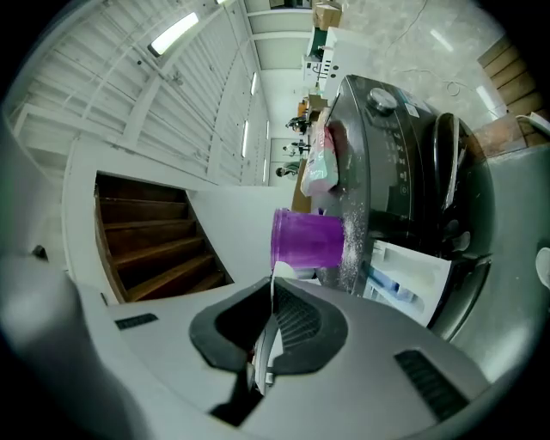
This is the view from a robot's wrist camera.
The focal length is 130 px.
**Question:** From the camera, how far is the spot at pixel (198, 204)?
**Answer:** 1.73 m

**Question:** Find out if the spot at pixel (387, 264) is farther than 0.4 m from the camera
Answer yes or no.
**Answer:** no

**Question:** what is distance of the spot at pixel (164, 178) to the camera
**Answer:** 1.19 m

**Question:** What distance separates the spot at pixel (243, 99) from the camera?
**Answer:** 3.25 m

**Question:** Can you tell how much farther the camera is from the spot at pixel (283, 131) than from the spot at pixel (278, 244)?
**Answer:** 4.72 m

